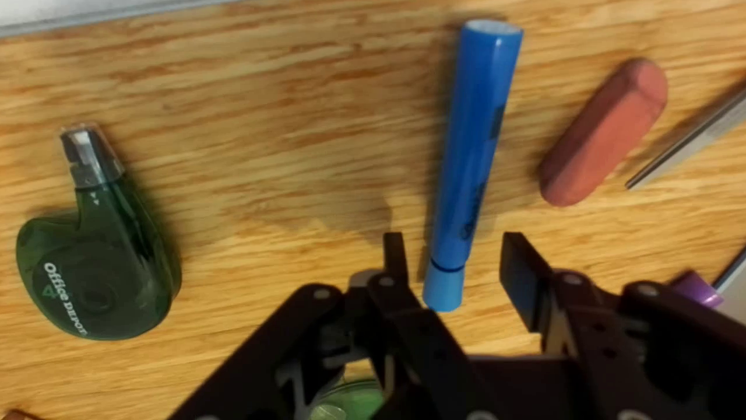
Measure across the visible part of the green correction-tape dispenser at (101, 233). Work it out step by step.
Real span ≈ 5.1 cm
Edge pixels: (22, 280), (148, 206)
Span in pixels = √((148 − 22)² + (280 − 206)²) = 146 px
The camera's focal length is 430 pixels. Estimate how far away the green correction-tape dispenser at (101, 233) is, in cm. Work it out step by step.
Depth = focal length × real span / span in pixels = 430 × 5.1 / 146 = 15.0 cm
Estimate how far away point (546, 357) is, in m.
0.097
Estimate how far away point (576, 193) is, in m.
0.161
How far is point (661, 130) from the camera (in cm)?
16.5
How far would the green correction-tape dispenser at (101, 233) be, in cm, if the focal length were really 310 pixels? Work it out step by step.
Depth = focal length × real span / span in pixels = 310 × 5.1 / 146 = 10.8 cm
